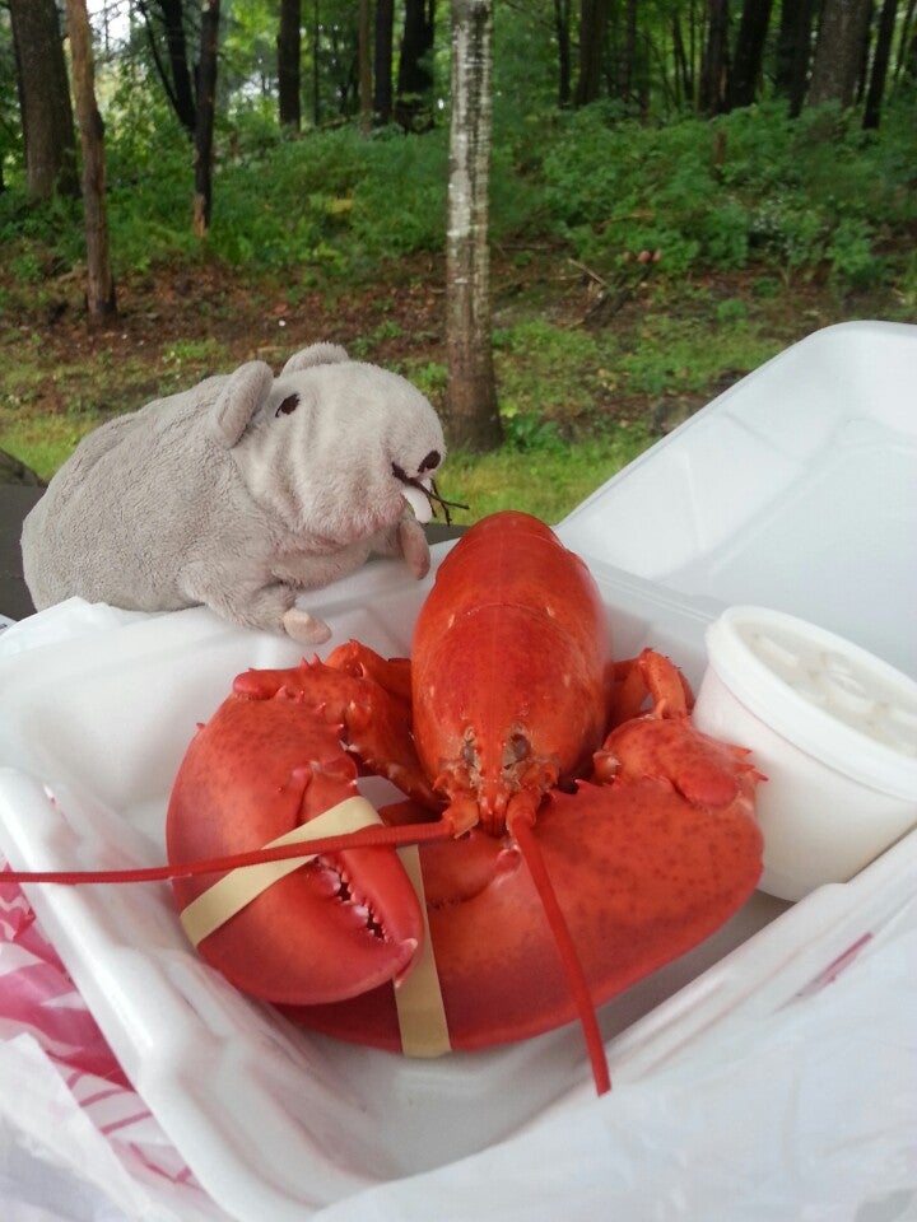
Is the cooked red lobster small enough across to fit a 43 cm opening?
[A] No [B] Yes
B
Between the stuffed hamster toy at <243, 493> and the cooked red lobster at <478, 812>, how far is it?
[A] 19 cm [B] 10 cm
A
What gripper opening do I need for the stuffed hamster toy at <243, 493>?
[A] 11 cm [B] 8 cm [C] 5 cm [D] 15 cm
A
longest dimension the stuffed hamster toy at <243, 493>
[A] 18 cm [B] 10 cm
A
